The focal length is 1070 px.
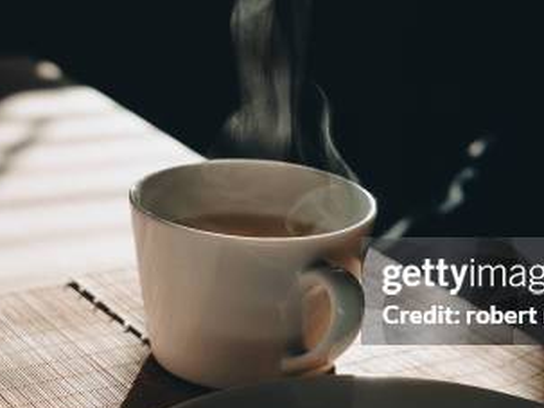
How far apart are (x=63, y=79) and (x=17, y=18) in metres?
1.71

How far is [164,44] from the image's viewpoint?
9.29ft

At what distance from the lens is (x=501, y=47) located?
276cm

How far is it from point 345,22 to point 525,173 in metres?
1.67

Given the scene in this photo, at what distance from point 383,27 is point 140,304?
7.72 feet

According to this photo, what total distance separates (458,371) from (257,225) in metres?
0.11

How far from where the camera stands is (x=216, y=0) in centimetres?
282

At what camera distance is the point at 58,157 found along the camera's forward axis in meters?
0.80

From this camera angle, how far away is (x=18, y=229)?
66 centimetres

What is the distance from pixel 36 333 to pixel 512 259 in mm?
306

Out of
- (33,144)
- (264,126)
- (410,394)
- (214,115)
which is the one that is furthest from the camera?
(214,115)

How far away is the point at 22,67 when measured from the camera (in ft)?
3.47

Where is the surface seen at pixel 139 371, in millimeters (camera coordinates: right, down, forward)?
(-59, 74, 480)

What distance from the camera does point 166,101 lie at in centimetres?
267

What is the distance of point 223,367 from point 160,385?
4 cm

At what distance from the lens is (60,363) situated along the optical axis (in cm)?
49

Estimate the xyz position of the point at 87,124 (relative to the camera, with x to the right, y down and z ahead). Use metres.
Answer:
(-0.15, -0.07, 0.89)

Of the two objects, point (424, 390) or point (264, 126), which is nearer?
point (424, 390)

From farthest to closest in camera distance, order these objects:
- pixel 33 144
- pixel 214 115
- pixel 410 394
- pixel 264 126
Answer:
pixel 214 115 > pixel 33 144 > pixel 264 126 > pixel 410 394

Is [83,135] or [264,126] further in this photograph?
[83,135]

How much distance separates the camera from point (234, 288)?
0.43 m

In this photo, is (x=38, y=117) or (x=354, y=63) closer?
(x=38, y=117)

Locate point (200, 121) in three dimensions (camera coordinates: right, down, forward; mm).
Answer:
(-171, -196, 2540)
